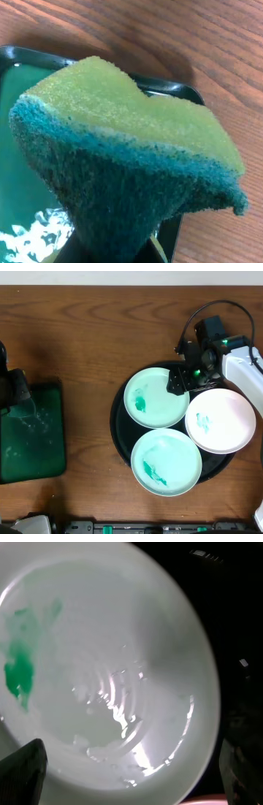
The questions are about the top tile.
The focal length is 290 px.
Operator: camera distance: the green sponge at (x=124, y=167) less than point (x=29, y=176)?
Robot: Yes.
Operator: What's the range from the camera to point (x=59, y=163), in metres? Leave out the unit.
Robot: 0.067
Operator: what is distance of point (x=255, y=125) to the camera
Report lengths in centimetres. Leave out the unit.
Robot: 28.9
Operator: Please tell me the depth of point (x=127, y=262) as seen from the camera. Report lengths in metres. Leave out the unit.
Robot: 0.071
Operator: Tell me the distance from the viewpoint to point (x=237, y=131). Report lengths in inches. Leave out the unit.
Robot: 11.3
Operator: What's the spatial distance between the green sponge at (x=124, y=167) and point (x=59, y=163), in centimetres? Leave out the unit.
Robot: 1.6
